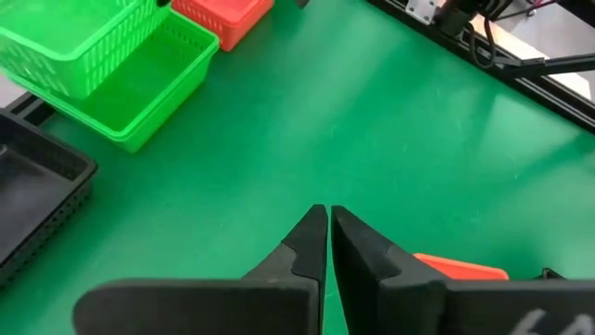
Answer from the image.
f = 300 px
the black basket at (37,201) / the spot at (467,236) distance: 46.7 centimetres
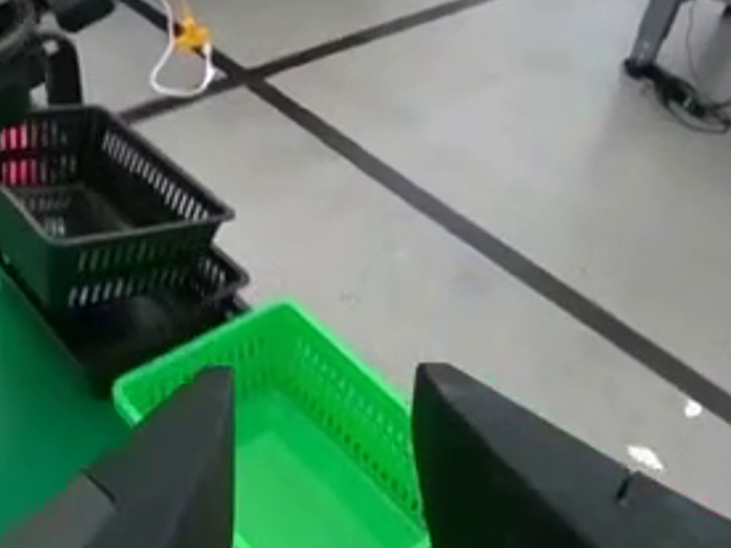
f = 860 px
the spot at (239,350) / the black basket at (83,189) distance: 18.0 centimetres
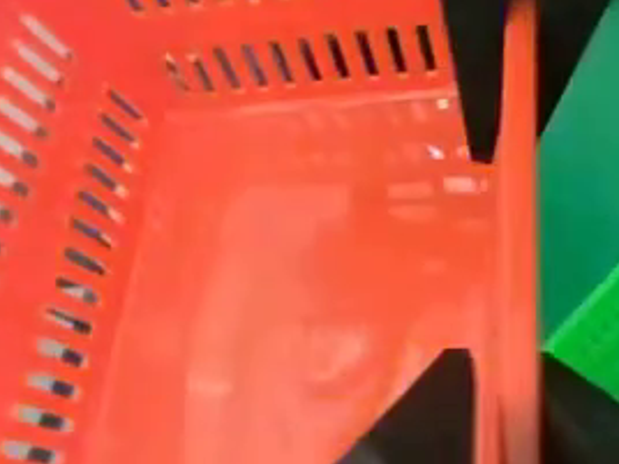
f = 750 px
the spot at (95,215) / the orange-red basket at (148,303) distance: 2.7 centimetres
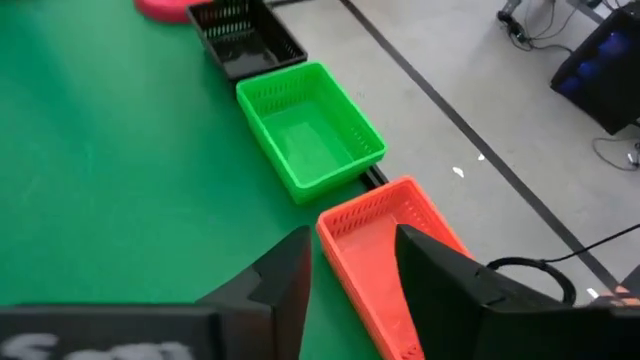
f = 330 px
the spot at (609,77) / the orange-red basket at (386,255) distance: 209.0 centimetres
